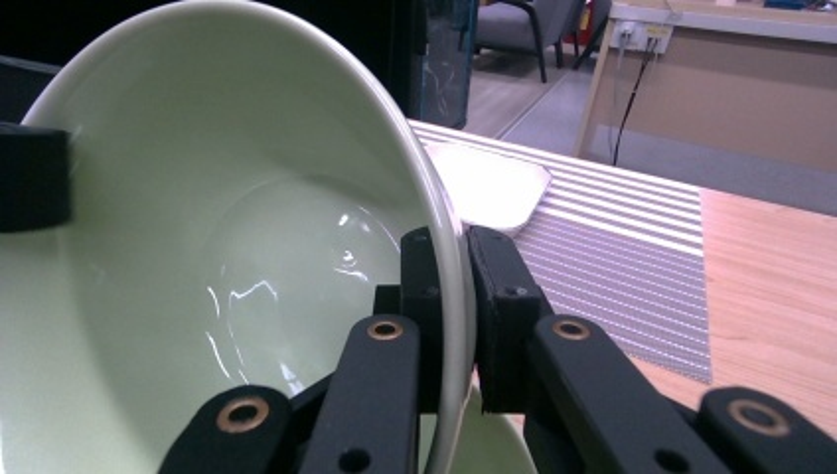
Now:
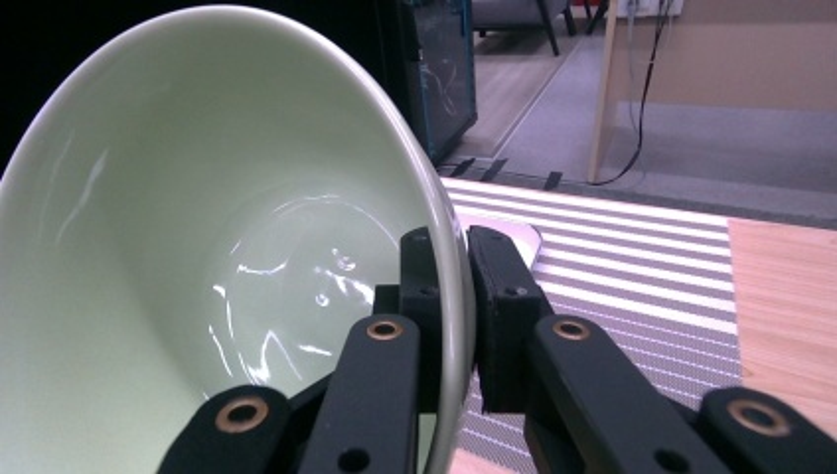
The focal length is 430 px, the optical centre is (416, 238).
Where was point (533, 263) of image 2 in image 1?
[543, 195]
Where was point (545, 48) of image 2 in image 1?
[535, 74]
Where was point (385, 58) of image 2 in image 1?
[393, 46]
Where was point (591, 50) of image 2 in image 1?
[575, 83]
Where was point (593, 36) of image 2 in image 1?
[578, 71]
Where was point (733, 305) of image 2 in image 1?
[702, 240]
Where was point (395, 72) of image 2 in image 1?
[400, 61]
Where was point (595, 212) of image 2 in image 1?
[593, 171]
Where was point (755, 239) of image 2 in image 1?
[720, 203]
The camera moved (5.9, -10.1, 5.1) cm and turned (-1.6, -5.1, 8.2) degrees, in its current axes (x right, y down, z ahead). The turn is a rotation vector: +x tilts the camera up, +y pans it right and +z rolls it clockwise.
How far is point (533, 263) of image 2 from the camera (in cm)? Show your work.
Match in image 1: (543, 195)
Lens distortion: small
Without the rotation = (543, 195) rotated by (1.6, 5.1, -8.2) degrees = (578, 160)
Shift in y = 160 - 263 = -103 px
Pixels from centre = 160 - 238 = -78 px
Depth = (focal length * move down - pixels from centre * move ahead) / shift = (430 * (-10.1) - (-78) * 5.1) / (-103) = (-4343 - (-397.8)) / (-103) = -3945.2 / (-103) = 38.3 cm
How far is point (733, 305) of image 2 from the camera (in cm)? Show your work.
Match in image 1: (702, 240)
Lens distortion: small
Without the rotation = (702, 240) rotated by (1.6, 5.1, -8.2) degrees = (757, 181)
Shift in y = 181 - 305 = -124 px
Pixels from centre = 181 - 238 = -57 px
Depth = (focal length * move down - pixels from centre * move ahead) / shift = (430 * (-10.1) - (-57) * 5.1) / (-124) = (-4343 - (-290.7)) / (-124) = -4052.3 / (-124) = 32.7 cm
